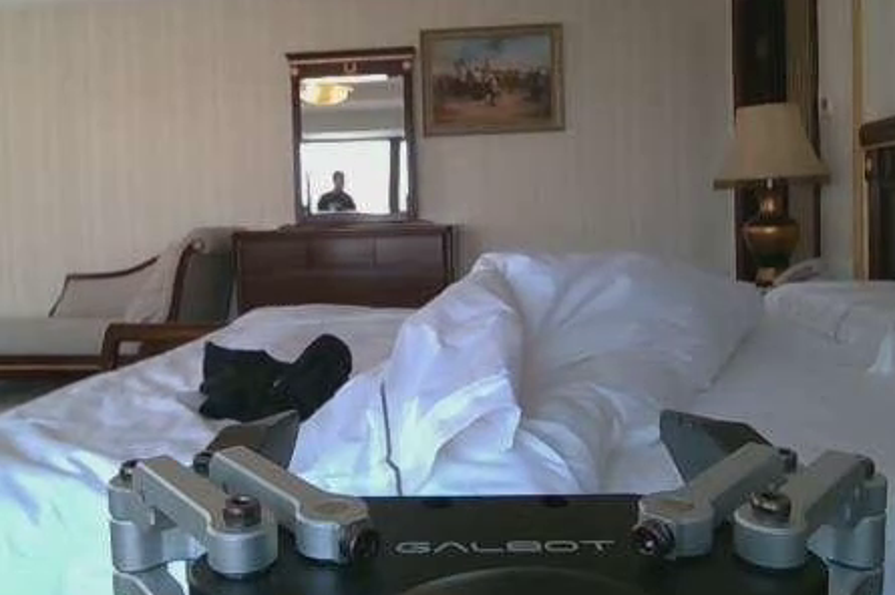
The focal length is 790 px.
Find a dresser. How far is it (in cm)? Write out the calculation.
Position in the image: (387, 264)
Opposite edges: (236, 269), (456, 262)
Apparent size = √((456 − 236)² + (269 − 262)²) = 220 px
Actual size ≈ 114.9 cm
Depth = focal length × actual size ÷ apparent size = 790 × 114.9 ÷ 220 = 412.6 cm
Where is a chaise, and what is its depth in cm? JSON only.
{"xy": [155, 304], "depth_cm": 403.4}
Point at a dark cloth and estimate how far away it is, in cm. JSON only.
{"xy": [248, 384], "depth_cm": 120.0}
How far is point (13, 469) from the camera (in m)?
0.992
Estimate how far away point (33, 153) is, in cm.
474.3
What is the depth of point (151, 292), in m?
4.193
